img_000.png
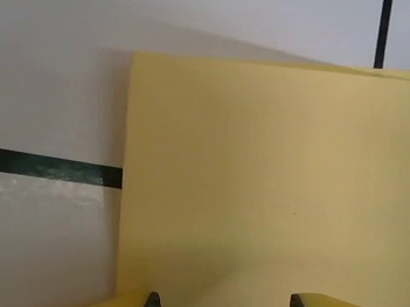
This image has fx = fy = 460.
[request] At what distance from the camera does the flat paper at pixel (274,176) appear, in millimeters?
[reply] The camera is 108 mm from the flat paper at pixel (274,176).
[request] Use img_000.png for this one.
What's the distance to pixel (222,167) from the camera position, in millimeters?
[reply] The depth is 100 mm.
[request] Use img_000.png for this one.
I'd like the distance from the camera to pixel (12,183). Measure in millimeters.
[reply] Looks like 82 mm.
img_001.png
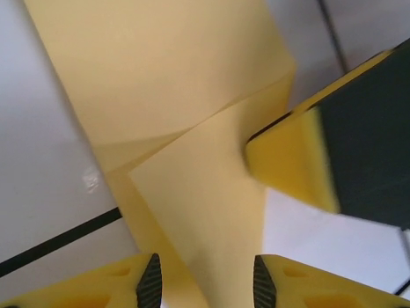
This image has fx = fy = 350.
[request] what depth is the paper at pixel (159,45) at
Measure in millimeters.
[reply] Somewhere near 129 mm.
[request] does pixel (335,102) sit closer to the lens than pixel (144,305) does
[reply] nope
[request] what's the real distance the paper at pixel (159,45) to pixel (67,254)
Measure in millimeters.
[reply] I'd say 80 mm.
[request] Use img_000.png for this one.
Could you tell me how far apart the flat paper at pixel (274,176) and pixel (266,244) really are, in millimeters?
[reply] Around 16 mm.
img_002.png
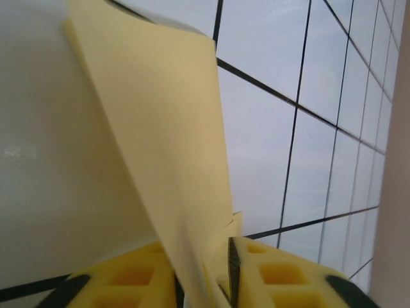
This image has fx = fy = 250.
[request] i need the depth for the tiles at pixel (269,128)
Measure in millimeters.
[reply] Roughly 175 mm from the viewpoint.
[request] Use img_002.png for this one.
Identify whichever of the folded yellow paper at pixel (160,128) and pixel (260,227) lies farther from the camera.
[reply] Pixel (260,227) is farther.
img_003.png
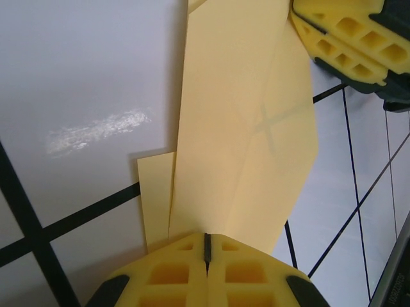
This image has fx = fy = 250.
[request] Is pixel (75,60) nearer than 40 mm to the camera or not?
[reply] nope
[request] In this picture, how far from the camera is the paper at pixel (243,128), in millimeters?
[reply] Approximately 106 mm.
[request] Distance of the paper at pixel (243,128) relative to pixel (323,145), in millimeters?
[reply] That's roughly 84 mm.
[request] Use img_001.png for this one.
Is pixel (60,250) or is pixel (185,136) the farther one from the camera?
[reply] Pixel (185,136) sits farther back.
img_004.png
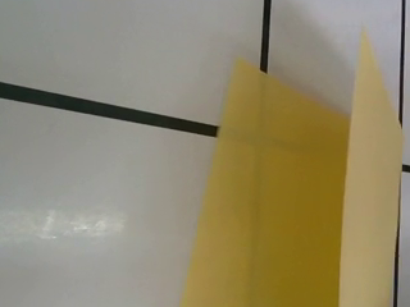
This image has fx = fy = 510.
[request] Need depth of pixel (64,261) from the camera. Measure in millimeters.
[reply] The depth is 141 mm.
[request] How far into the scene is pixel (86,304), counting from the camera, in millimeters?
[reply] Estimated at 144 mm.
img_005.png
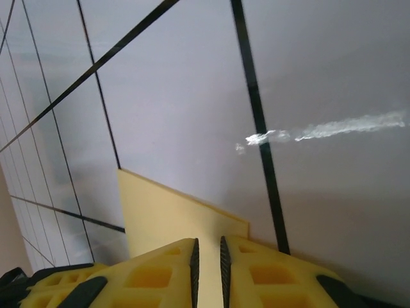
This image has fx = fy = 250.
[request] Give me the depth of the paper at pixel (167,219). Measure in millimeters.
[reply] Close to 124 mm.
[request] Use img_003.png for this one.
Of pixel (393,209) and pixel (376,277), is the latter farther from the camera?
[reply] nope
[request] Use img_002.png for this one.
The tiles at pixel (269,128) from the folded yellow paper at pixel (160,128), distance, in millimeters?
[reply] Best guess: 94 mm.
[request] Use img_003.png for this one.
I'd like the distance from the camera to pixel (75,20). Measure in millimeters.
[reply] About 67 mm from the camera.
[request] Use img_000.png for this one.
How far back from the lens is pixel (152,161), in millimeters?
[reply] Roughly 93 mm from the viewpoint.
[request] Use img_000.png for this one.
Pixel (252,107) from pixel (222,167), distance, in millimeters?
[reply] That's roughly 15 mm.
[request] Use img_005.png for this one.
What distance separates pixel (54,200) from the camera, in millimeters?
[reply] Depth: 286 mm.
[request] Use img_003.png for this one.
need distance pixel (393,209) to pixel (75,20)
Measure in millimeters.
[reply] Around 343 mm, point to point.
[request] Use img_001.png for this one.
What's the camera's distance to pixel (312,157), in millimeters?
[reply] It's 109 mm away.
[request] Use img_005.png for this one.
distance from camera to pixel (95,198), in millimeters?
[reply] The camera is 189 mm from pixel (95,198).
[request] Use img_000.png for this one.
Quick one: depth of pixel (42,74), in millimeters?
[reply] It's 83 mm away.
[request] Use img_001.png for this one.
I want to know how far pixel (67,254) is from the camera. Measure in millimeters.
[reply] The camera is 112 mm from pixel (67,254).
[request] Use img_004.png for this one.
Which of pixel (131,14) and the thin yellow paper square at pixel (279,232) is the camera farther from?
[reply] The farther one is the thin yellow paper square at pixel (279,232).
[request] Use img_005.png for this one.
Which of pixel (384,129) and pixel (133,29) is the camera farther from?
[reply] The farther one is pixel (133,29).
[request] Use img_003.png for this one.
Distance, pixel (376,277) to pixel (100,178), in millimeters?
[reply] I'd say 285 mm.
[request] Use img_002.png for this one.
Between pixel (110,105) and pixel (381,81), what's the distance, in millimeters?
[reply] Looks like 458 mm.
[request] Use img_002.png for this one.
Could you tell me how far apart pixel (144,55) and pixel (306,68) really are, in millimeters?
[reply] About 158 mm apart.
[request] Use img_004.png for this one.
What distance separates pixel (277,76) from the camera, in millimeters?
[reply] It's about 194 mm away.
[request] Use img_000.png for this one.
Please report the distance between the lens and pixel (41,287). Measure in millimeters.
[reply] The camera is 85 mm from pixel (41,287).
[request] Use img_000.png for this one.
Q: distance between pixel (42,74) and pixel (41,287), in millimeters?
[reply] Best guess: 39 mm.
